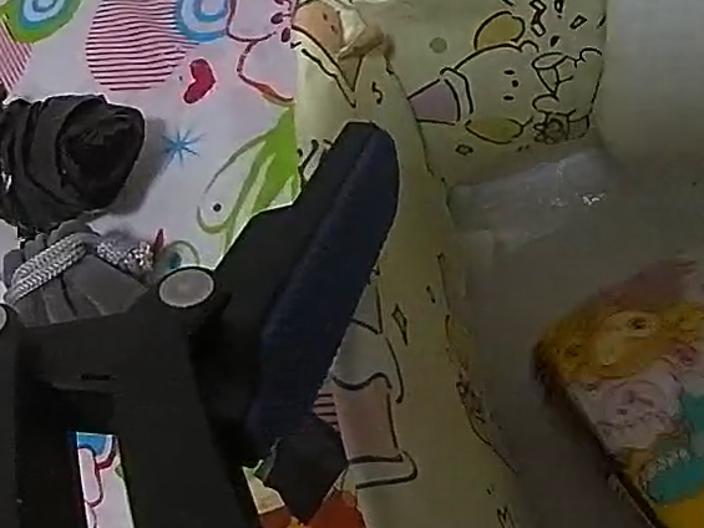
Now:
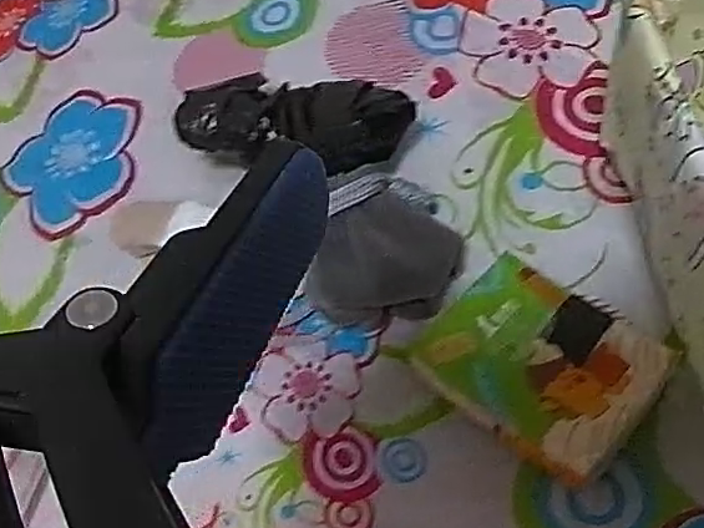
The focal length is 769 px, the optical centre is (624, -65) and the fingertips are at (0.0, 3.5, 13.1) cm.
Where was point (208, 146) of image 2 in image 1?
out of view
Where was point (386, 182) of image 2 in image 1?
[91, 243]
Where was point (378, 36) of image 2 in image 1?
[142, 20]
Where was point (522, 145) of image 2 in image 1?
[282, 167]
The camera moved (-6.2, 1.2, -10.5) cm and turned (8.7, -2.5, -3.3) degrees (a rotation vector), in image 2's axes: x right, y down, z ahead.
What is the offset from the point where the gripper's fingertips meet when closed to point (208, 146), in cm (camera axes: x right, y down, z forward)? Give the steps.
Same point in image 1: out of view, so can't triangulate
Depth by eye ≈ 26.7 cm
Right of the camera ≈ -16.7 cm
Down from the camera ≈ 8.5 cm
Offset = (right, down, depth) - fingertips = (-16.7, 8.5, 26.7) - (0.0, 3.5, 13.1) = (-16.7, 5.0, 13.6) cm
Between the fingers? no
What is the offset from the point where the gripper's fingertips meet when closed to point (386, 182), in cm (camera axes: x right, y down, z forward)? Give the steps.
Same point in image 1: (91, 243)
Lens distortion: too large to triangulate
Depth by eye ≈ 25.9 cm
Right of the camera ≈ -8.6 cm
Down from the camera ≈ 9.0 cm
Offset = (right, down, depth) - fingertips = (-8.6, 9.0, 25.9) - (0.0, 3.5, 13.1) = (-8.6, 5.5, 12.8) cm
Between the fingers? no
